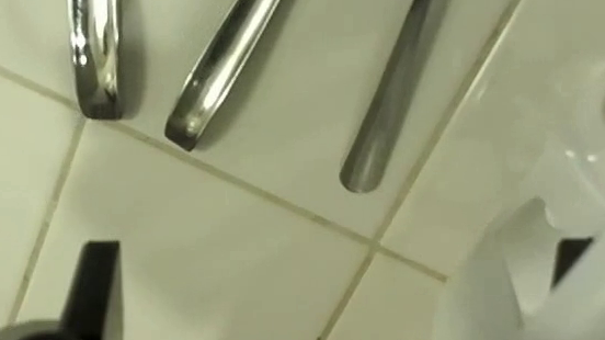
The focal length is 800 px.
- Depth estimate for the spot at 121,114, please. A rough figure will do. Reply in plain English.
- The spot at 121,114 is at a depth of 0.28 m.
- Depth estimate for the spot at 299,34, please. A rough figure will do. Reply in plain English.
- The spot at 299,34 is at a depth of 0.26 m.
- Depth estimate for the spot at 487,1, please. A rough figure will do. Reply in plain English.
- The spot at 487,1 is at a depth of 0.25 m.
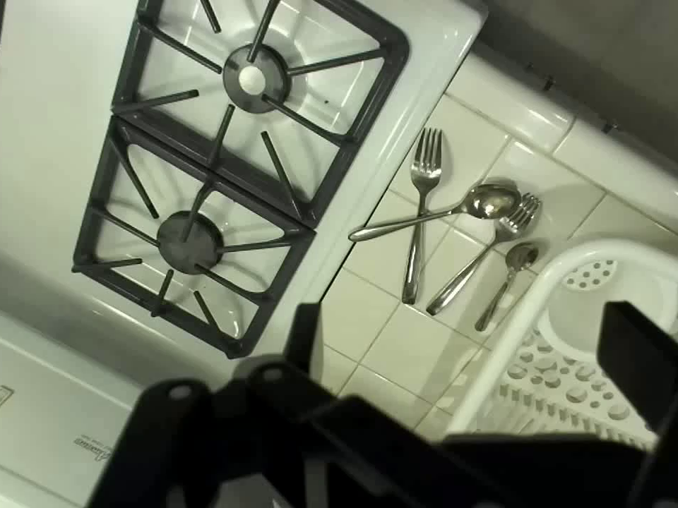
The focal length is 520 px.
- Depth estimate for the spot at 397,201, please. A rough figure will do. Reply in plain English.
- The spot at 397,201 is at a depth of 0.56 m.
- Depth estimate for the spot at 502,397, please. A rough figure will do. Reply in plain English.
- The spot at 502,397 is at a depth of 0.62 m.
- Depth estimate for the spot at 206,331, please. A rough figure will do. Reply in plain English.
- The spot at 206,331 is at a depth of 0.70 m.
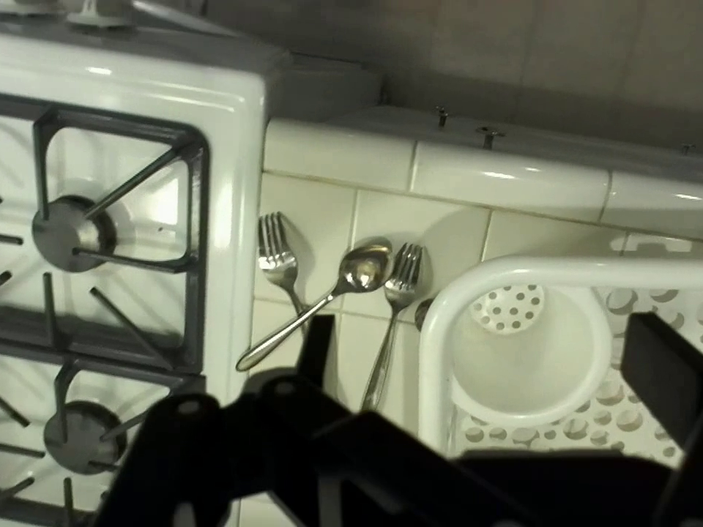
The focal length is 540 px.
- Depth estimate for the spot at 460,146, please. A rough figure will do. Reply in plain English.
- The spot at 460,146 is at a depth of 0.43 m.
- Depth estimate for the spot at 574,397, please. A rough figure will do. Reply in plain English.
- The spot at 574,397 is at a depth of 0.36 m.
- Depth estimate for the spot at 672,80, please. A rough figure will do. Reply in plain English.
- The spot at 672,80 is at a depth of 1.21 m.
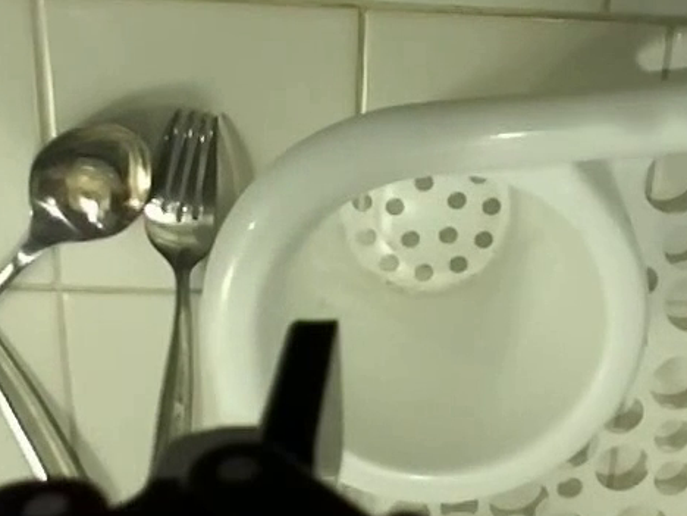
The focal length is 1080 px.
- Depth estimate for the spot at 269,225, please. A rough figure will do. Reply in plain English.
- The spot at 269,225 is at a depth of 0.29 m.
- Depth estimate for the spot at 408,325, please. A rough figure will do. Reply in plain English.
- The spot at 408,325 is at a depth of 0.41 m.
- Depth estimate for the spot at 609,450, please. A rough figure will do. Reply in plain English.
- The spot at 609,450 is at a depth of 0.44 m.
